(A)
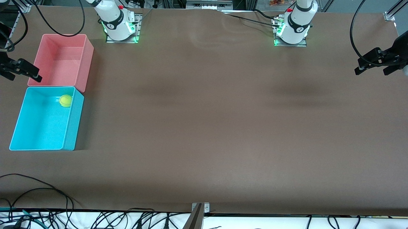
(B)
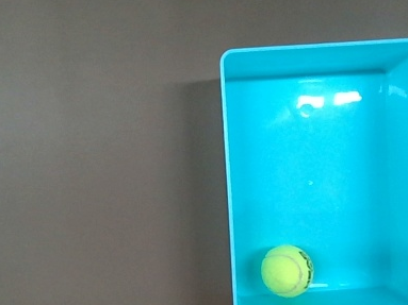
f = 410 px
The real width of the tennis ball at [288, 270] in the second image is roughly 6 cm.
